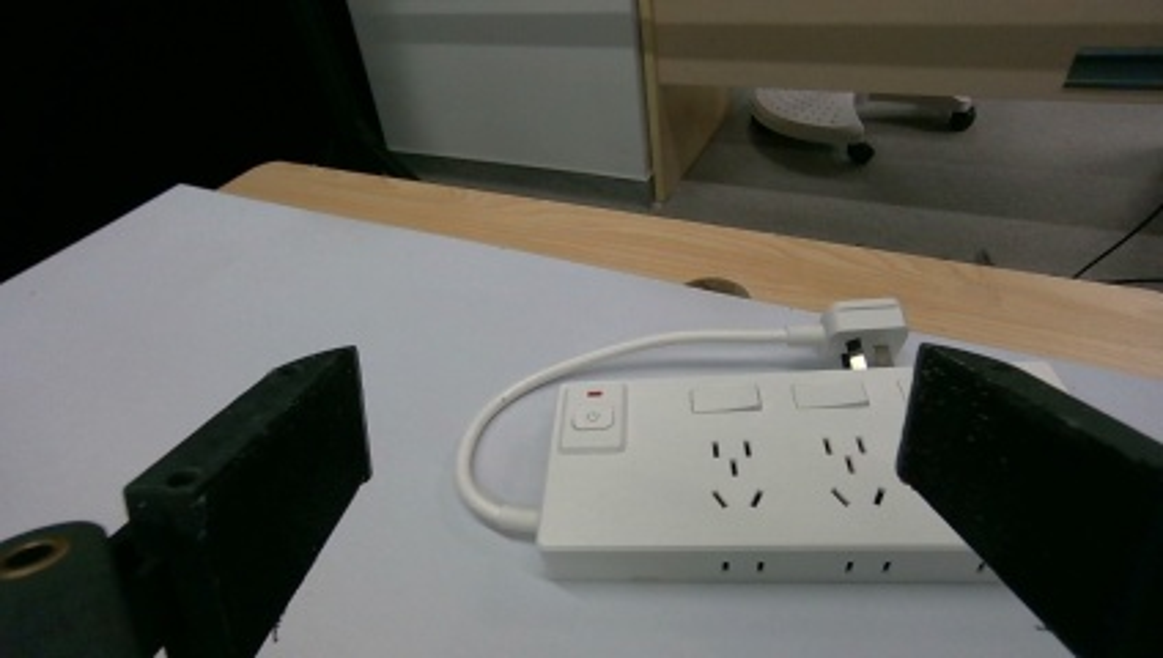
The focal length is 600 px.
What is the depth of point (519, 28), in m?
1.493
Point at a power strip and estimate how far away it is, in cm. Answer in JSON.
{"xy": [720, 478], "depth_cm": 23.5}
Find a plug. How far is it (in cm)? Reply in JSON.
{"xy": [865, 327], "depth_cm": 27.4}
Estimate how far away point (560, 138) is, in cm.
165.5
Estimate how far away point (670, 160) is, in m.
1.638
